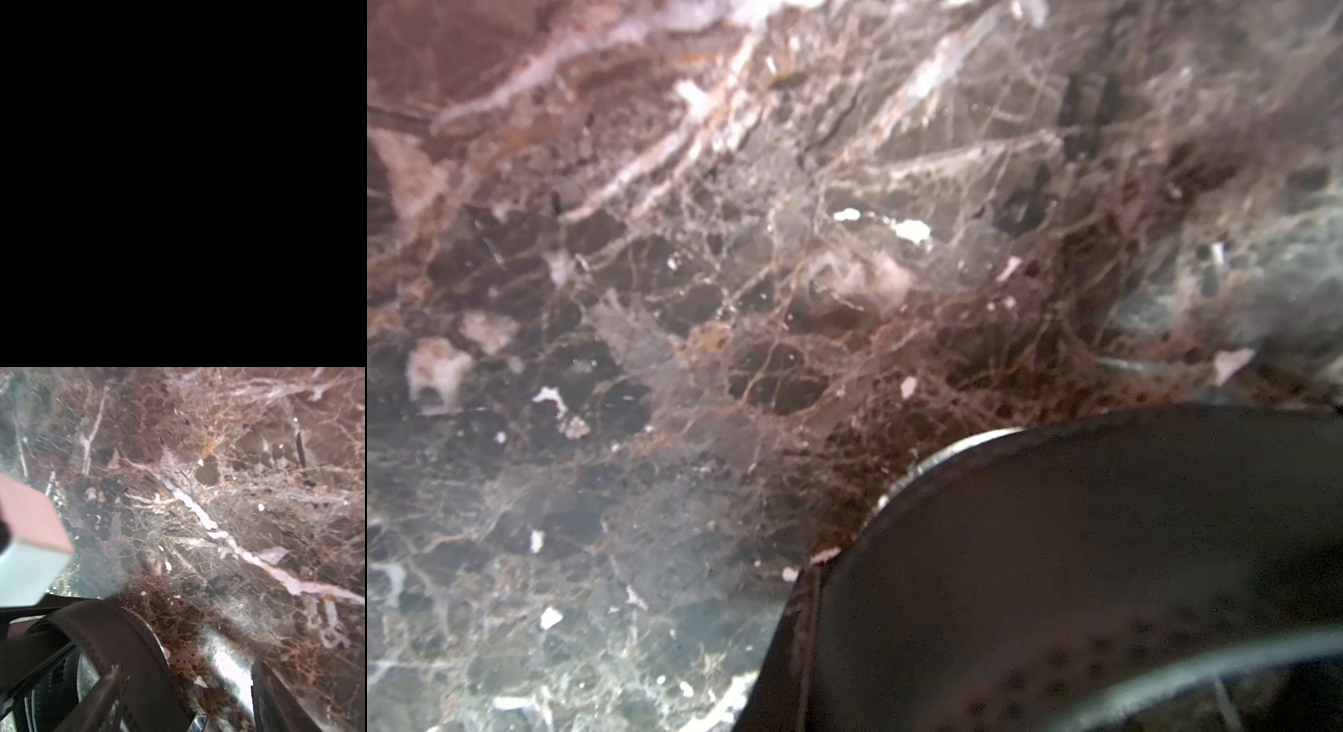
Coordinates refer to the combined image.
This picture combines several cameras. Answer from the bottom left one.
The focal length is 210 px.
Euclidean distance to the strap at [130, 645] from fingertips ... 0.037 m
